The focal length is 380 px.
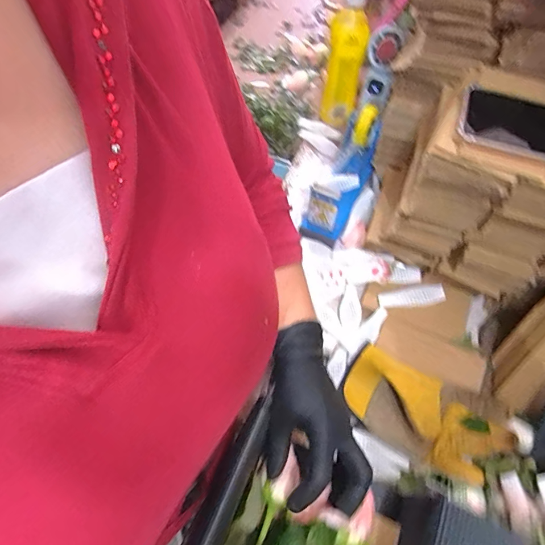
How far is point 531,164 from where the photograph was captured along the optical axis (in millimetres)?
363

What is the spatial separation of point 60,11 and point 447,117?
0.357 metres

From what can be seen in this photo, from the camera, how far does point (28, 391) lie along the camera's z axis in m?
0.143

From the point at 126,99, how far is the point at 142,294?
3.47 inches

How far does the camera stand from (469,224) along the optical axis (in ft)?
1.460

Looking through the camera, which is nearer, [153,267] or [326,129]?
[153,267]

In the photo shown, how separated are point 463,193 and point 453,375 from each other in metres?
0.235

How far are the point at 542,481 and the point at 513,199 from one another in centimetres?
28.4

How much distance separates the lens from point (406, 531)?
0.343 meters

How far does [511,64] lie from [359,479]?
468mm

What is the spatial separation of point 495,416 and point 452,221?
0.800 feet

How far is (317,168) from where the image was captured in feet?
2.312

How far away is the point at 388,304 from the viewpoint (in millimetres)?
538

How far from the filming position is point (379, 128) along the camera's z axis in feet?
1.943

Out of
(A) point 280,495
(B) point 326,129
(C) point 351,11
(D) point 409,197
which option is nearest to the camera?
(A) point 280,495

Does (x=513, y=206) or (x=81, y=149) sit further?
(x=513, y=206)

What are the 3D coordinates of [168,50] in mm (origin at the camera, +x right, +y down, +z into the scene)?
(-53, -112, 190)

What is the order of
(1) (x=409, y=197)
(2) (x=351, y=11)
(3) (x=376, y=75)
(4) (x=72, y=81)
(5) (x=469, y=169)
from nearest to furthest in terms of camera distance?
(4) (x=72, y=81)
(5) (x=469, y=169)
(1) (x=409, y=197)
(2) (x=351, y=11)
(3) (x=376, y=75)

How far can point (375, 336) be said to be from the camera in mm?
506

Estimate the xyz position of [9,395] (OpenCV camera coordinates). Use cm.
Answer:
(-9.8, 4.6, 14.0)

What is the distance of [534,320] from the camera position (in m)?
0.457

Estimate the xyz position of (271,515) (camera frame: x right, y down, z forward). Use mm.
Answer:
(-1, 214, 331)

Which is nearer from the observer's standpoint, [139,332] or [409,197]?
[139,332]
